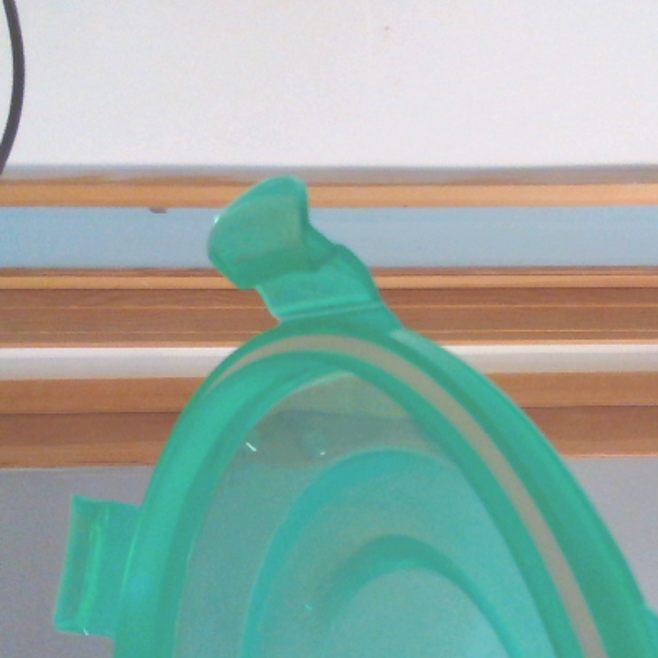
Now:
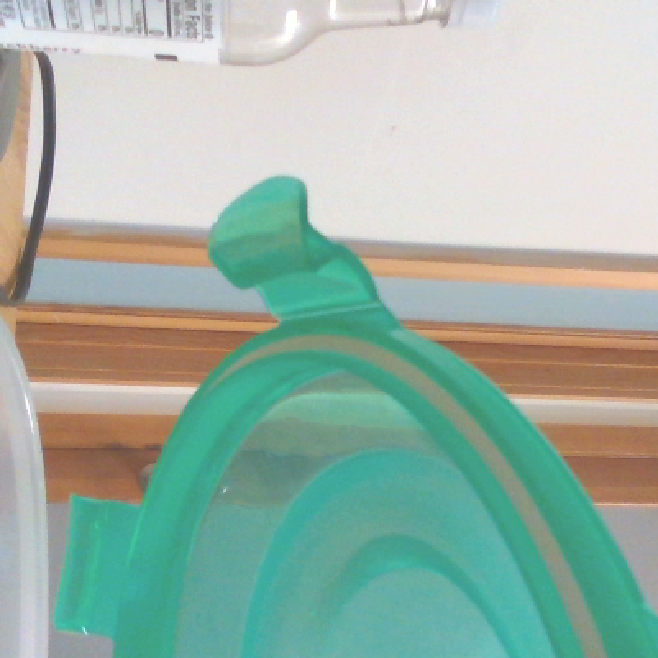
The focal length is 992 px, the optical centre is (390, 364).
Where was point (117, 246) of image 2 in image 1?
[142, 184]
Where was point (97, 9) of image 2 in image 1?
out of view
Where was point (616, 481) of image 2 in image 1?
out of view
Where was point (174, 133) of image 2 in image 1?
[169, 55]
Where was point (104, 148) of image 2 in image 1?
[104, 76]
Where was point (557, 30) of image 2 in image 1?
out of view
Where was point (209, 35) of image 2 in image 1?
out of view
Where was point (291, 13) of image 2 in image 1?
out of view
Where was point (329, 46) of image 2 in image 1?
out of view
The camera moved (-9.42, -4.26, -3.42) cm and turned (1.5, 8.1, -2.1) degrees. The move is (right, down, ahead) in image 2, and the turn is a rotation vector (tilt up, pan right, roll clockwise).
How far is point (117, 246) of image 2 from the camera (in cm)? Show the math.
Match in image 1: (142, 184)
Lens distortion: small
With the camera's turn undone = (142, 184) rotated by (-1.5, -8.1, 2.1) degrees = (-5, 191)
Parallax in x = -5 - 117 = -122 px
Pixels from centre = -5 - 390 = -395 px
Depth = (focal length × move right - pixels from centre × move ahead) / parallax = (992 × (-9.42) - (-395) × (-3.42)) / (-122) = (-9344.64 - 1350.9) / (-122) = -10695.54 / (-122) = 87.7 cm
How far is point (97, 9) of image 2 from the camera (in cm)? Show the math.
Match in image 1: out of view, so can't triangulate
Estimated depth ≈ 28.1 cm
